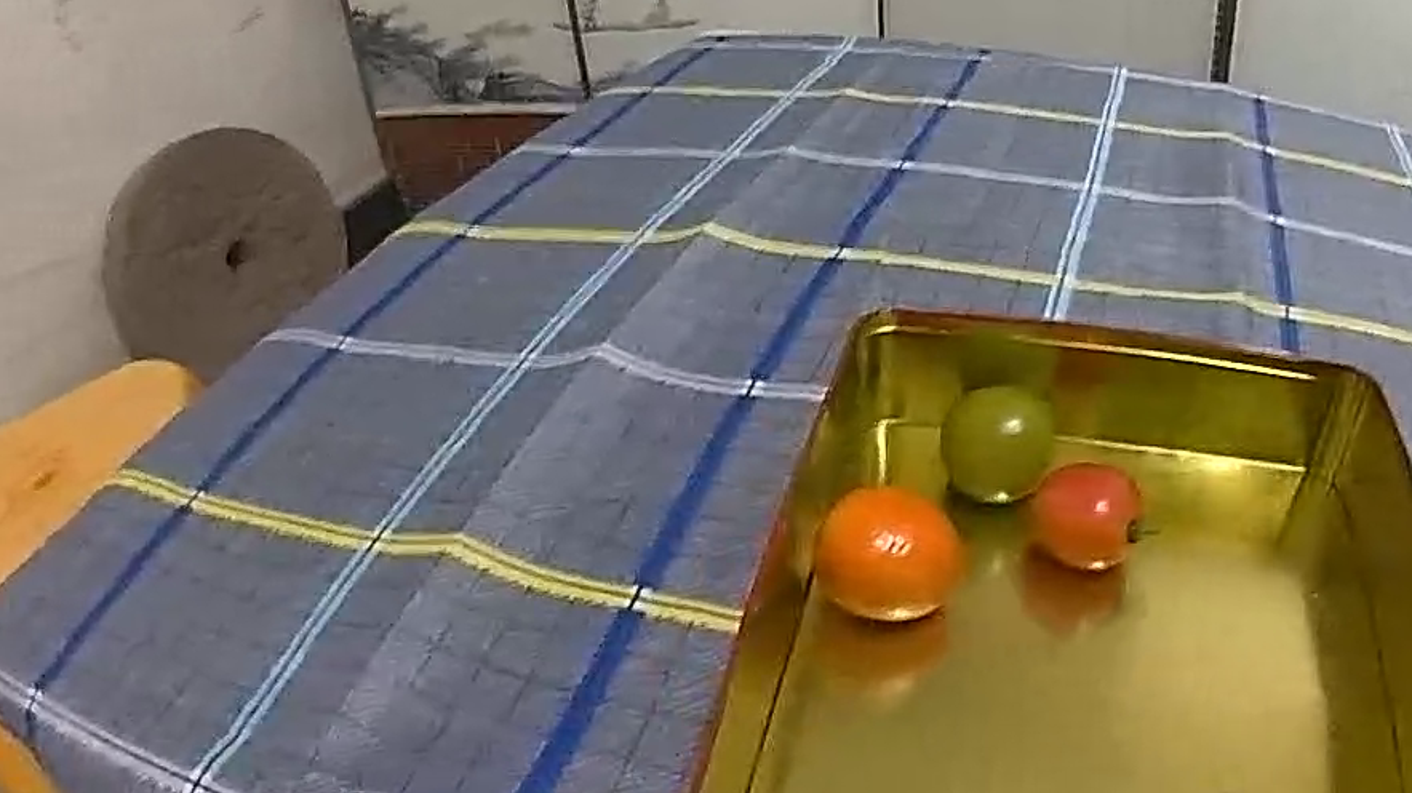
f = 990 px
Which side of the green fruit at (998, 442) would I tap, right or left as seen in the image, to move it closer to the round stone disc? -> right
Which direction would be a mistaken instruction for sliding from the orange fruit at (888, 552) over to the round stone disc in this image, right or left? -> right
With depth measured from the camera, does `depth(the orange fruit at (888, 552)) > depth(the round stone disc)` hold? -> no
